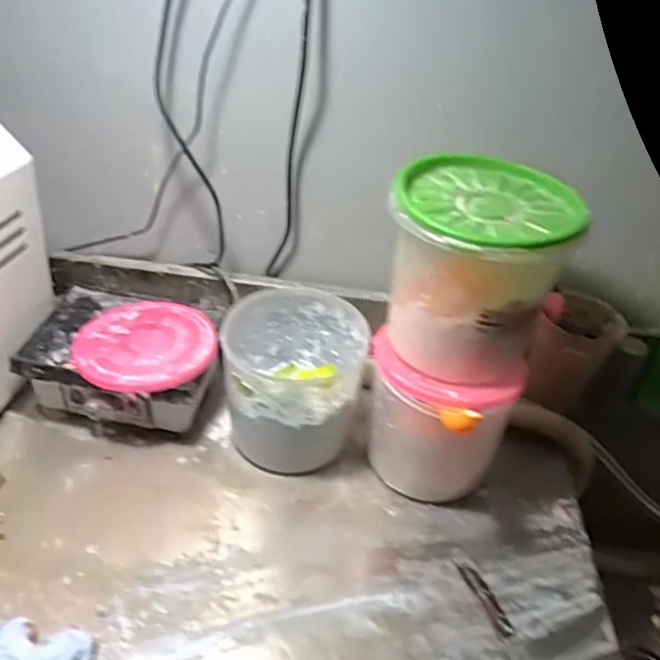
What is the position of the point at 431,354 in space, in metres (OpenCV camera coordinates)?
(0.096, 0.023, 0.563)

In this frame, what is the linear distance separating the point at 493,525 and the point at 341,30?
554 millimetres

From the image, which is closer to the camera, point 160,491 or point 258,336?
point 160,491

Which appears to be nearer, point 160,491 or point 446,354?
point 446,354

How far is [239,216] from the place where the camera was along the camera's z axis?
74.5cm

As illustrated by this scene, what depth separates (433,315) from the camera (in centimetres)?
53.6

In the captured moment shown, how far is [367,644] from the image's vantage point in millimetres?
542

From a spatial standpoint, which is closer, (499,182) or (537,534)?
(499,182)

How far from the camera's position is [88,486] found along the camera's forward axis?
25.94 inches

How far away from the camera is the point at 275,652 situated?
0.532 m

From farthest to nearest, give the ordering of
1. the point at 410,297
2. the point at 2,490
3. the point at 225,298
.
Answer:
the point at 225,298 > the point at 2,490 > the point at 410,297

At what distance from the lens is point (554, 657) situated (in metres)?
0.541

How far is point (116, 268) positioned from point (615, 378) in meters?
0.685

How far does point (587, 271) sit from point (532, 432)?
8.16 inches

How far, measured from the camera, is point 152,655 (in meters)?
0.517

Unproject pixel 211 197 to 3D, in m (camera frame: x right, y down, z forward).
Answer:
(-0.145, -0.161, 0.727)

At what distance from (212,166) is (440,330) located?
0.363 m

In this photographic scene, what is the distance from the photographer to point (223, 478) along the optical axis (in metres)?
0.670

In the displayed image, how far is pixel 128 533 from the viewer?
0.608 metres

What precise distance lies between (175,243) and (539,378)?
1.610 feet

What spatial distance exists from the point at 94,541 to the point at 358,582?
0.267 metres

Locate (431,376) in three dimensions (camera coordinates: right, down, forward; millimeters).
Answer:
(98, 45, 576)

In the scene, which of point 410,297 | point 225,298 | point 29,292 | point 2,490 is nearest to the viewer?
point 410,297
